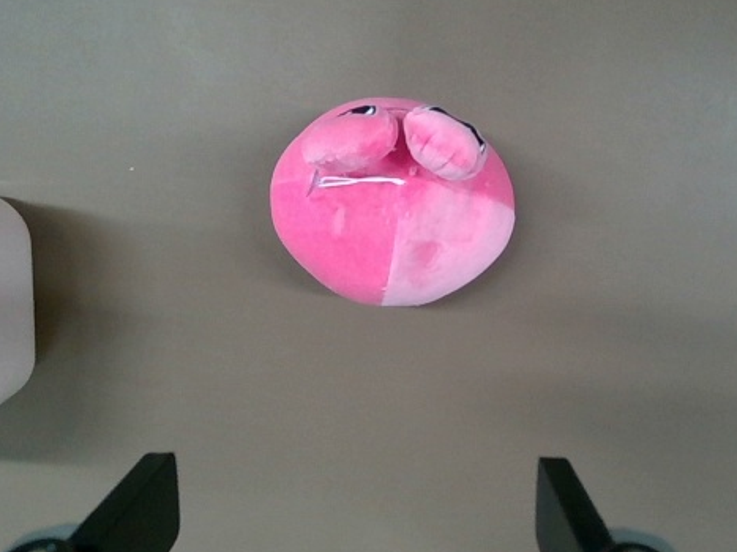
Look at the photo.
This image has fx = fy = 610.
How far into the scene is the toy at x=393, y=201, counting from the camera (mm)? -> Around 405mm
The point at x=649, y=272 from the toy at x=393, y=201, distance (mm)? -> Around 269mm
The point at x=27, y=451 is it farther from camera than the point at x=338, y=279? -> Yes
Check whether the distance from the camera to the point at x=649, y=272 is below 200mm. -> No
Say the depth of the point at x=98, y=160. (in mm) -> Around 559mm
Where along the depth axis is the point at x=551, y=22, counting from the camera (mm)? -> Around 496mm
If you measured straight from the point at x=524, y=399 to the point at x=27, y=451 with a ruler, what would you get (mm)? -> Around 489mm
Compute the norm of the vector from the point at x=581, y=229 to the point at x=551, y=22. (in mm) -> Around 179mm
